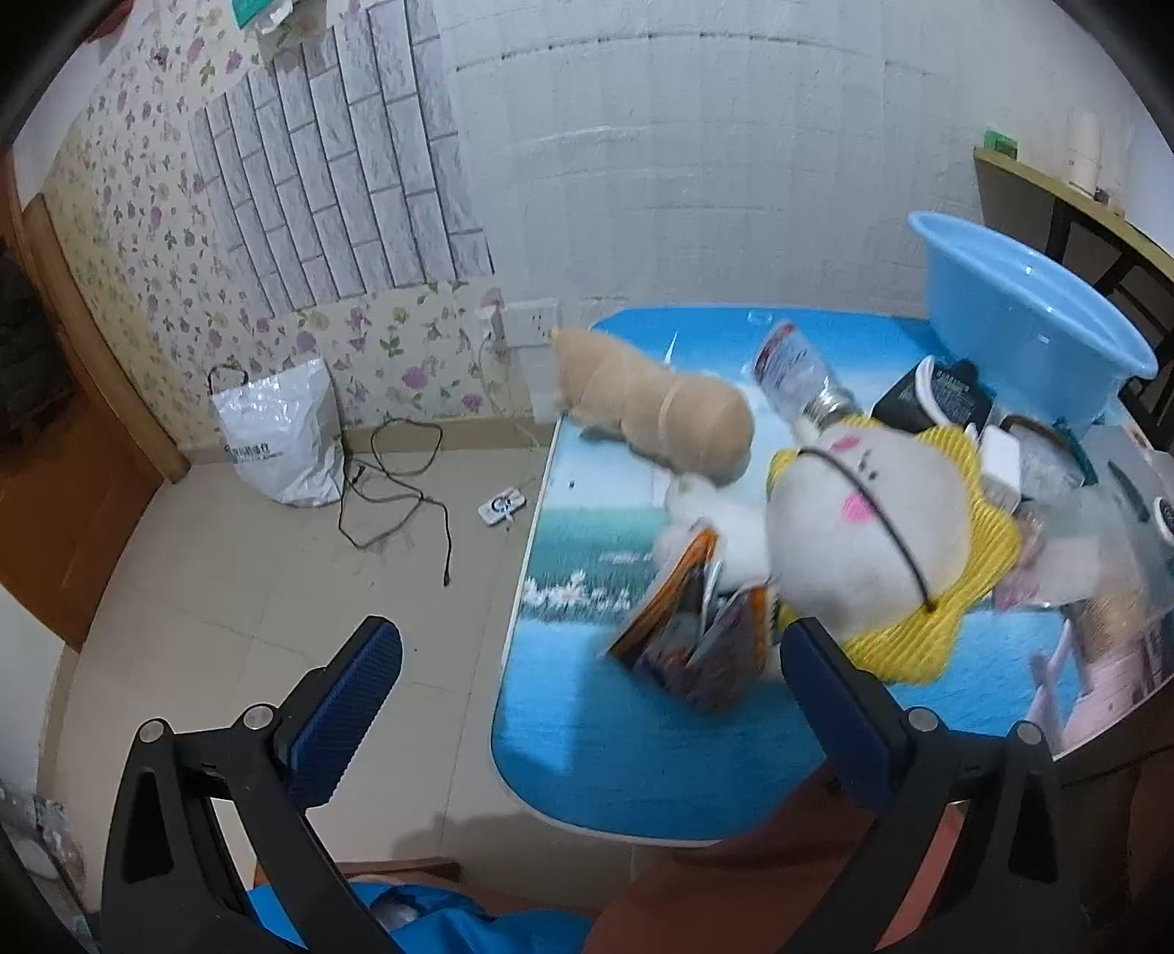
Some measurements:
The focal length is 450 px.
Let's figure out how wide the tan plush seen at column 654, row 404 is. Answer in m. 0.043 metres or so.
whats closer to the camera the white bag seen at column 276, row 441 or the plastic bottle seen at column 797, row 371 The plastic bottle is the nearer one.
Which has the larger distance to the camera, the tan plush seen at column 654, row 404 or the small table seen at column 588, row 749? The tan plush, I'd say.
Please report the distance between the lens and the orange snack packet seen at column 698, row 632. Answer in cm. About 12.3 centimetres from the camera.
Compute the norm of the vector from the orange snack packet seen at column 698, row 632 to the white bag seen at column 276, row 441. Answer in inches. ~44.4 inches
